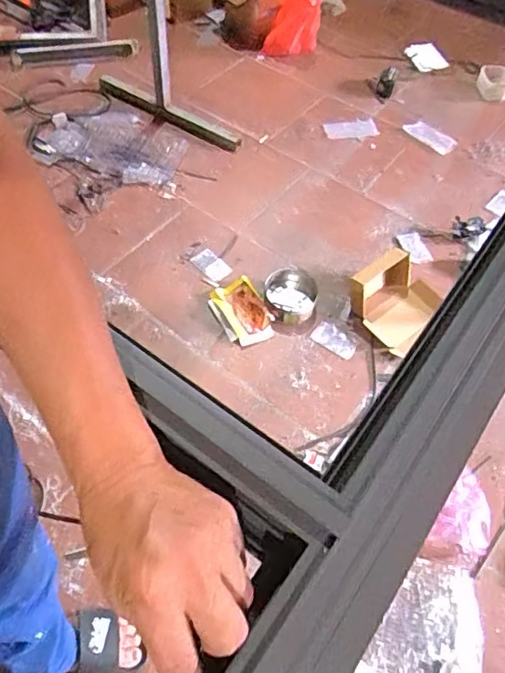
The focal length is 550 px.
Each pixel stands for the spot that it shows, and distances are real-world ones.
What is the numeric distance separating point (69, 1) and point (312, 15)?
38.12 inches

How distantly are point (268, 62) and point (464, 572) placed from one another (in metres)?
1.915

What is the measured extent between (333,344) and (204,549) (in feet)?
3.880

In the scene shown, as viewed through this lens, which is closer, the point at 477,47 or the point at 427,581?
the point at 427,581

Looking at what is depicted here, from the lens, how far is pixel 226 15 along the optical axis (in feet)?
7.291

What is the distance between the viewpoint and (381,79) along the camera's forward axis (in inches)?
81.91

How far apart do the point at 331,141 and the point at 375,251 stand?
0.515 metres

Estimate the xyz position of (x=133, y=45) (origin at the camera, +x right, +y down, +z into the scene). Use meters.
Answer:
(-0.459, -1.123, 2.044)

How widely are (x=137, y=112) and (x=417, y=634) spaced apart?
5.890ft

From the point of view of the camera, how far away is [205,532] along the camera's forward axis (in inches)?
12.43

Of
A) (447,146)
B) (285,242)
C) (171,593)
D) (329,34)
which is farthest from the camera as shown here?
(329,34)

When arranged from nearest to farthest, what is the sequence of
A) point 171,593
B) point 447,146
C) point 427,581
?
point 171,593 < point 427,581 < point 447,146

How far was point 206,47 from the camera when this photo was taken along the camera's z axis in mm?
2267

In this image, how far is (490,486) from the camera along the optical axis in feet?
4.211

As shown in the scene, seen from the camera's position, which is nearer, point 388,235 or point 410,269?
point 410,269

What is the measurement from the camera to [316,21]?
2.070 metres

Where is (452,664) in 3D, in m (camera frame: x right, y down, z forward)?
(0.382, 0.628, 1.081)

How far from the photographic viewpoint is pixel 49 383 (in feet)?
1.134

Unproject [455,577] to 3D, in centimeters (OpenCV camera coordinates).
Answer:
(42.1, 50.0, 116.5)

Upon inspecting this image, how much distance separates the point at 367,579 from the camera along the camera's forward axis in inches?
12.79

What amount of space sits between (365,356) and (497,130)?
55.57 inches

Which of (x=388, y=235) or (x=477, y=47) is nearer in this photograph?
(x=388, y=235)

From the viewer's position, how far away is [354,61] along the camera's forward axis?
2144 millimetres
